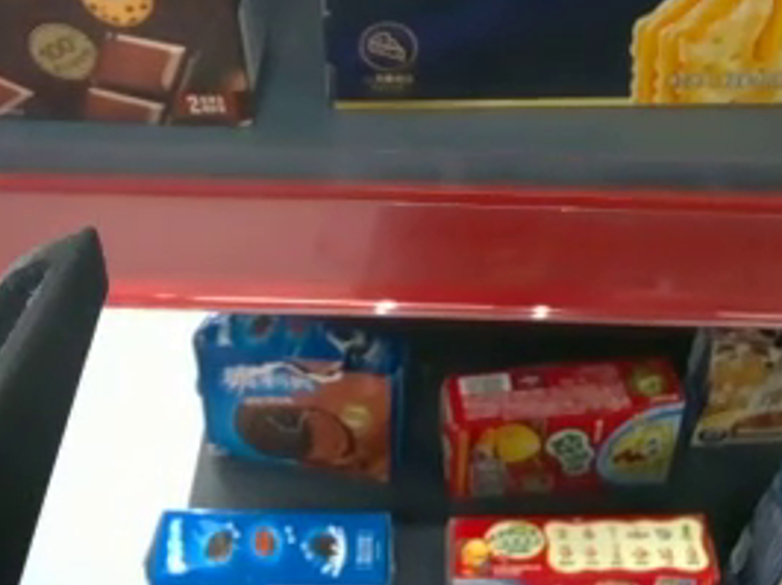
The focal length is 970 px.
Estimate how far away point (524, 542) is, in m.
0.534
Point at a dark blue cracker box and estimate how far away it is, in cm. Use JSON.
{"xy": [268, 580], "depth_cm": 53.3}
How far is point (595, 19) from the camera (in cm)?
26.7
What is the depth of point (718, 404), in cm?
62.9
